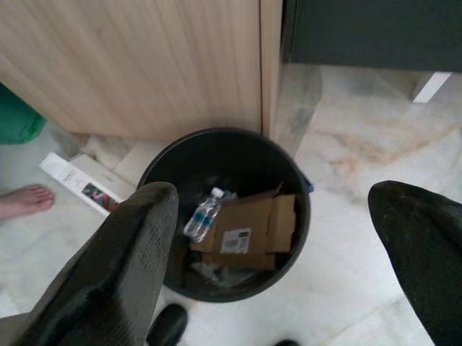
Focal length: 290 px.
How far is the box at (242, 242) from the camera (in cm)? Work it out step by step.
Actual span ≈ 14.6 cm
Edge pixels: (241, 267), (245, 197)
Span in pixels = √((245 - 241)² + (267 - 197)²) = 70 px
Distance = focal length · actual span / span in pixels = 290 · 14.6 / 70 = 60.5 cm
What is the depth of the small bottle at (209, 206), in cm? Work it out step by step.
Actual span ≈ 13.1 cm
Edge pixels: (190, 237), (221, 190)
Span in pixels = √((221 - 190)² + (237 - 190)²) = 56 px
Distance = focal length · actual span / span in pixels = 290 · 13.1 / 56 = 67.8 cm
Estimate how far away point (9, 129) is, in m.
0.868
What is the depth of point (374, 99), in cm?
82.3
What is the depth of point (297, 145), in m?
0.791
